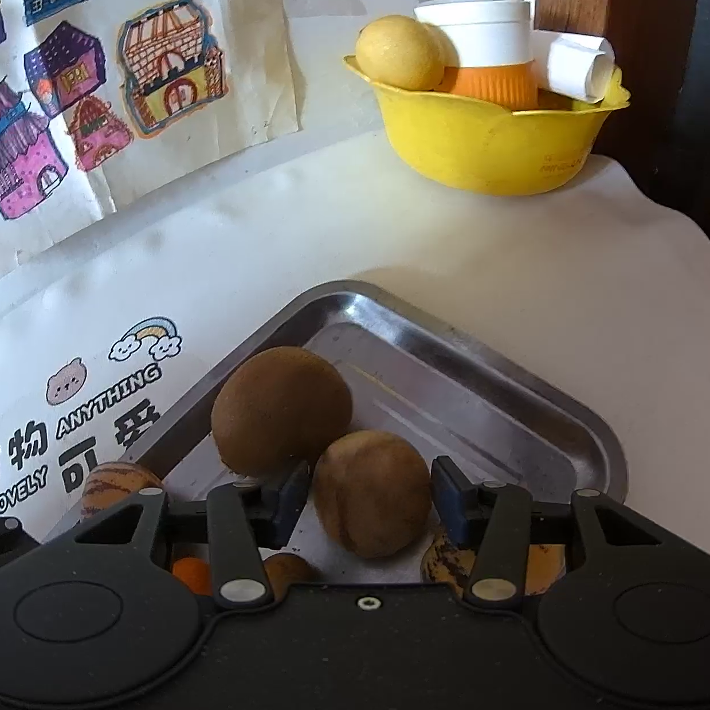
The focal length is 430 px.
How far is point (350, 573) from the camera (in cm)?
17.5
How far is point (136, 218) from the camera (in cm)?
32.2
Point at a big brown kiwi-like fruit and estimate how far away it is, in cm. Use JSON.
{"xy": [282, 411], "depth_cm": 17.7}
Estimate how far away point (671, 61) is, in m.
0.311
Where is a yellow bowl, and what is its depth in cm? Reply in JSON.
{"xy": [497, 141], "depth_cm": 24.2}
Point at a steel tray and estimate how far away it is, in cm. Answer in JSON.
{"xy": [479, 371], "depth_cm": 21.5}
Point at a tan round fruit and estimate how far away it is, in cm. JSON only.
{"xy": [372, 494], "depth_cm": 12.7}
